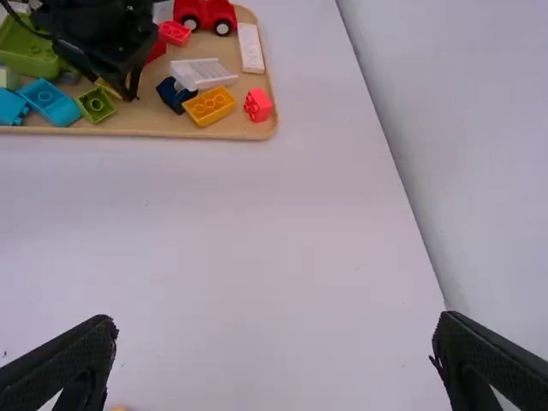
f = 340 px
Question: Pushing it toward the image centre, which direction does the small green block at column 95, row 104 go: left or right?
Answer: right

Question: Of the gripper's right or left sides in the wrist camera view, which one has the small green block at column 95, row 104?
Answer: left

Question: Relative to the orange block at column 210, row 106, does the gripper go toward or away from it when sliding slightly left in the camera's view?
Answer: toward

